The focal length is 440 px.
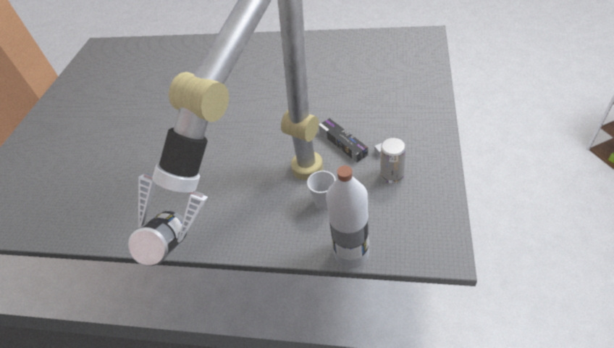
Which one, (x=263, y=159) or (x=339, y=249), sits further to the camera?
(x=263, y=159)

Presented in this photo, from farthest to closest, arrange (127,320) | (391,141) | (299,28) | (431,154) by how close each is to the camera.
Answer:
(127,320) > (431,154) > (391,141) > (299,28)

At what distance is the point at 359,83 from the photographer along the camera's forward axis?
5.072 ft

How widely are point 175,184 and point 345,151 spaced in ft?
2.146

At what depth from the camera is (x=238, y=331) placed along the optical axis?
5.837ft

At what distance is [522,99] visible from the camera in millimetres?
2473

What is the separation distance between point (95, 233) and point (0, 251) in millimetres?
285

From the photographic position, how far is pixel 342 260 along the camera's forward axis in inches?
41.68

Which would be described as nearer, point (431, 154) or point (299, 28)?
point (299, 28)

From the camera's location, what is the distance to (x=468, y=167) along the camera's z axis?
219.8cm

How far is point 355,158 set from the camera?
129.3 cm

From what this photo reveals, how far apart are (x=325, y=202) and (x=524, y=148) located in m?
1.520

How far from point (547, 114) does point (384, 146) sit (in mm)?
1657

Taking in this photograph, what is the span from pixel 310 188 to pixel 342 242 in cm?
19.7

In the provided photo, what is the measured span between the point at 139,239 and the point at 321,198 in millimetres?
500

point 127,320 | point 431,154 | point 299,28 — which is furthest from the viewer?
point 127,320

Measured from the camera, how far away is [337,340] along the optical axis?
67.25 inches

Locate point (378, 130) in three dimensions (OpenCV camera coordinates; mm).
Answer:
(225, -136, 1379)

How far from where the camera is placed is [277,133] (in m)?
1.428

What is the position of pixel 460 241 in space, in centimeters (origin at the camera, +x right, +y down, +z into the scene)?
(38.1, 16.8, 108.6)

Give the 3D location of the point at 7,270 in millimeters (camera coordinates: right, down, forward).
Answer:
(-1454, 466, 2122)

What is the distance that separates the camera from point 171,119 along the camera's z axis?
60.60 inches
